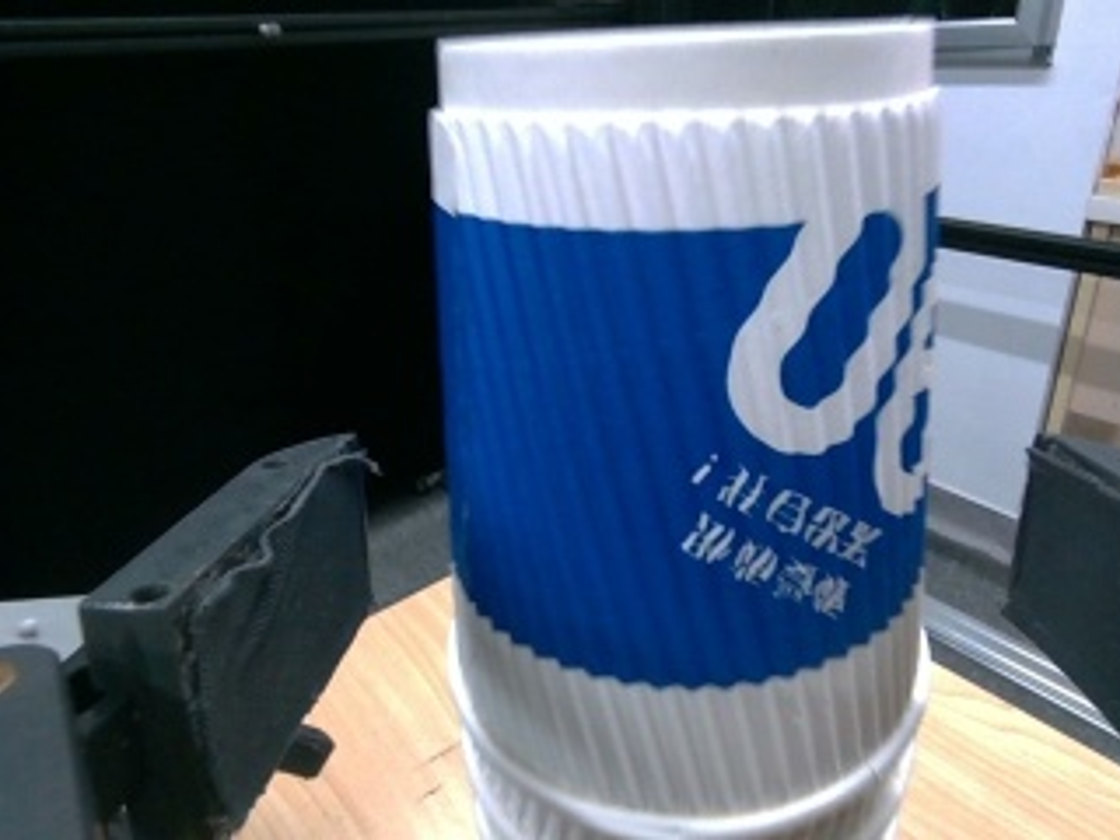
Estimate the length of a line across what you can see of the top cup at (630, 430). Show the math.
Actual size: about 6.0 cm
Edges: (446, 430), (925, 430)
Size in pixels = 925 - 446 = 479 px
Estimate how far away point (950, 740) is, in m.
0.456
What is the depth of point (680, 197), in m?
0.073
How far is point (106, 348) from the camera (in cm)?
108.3
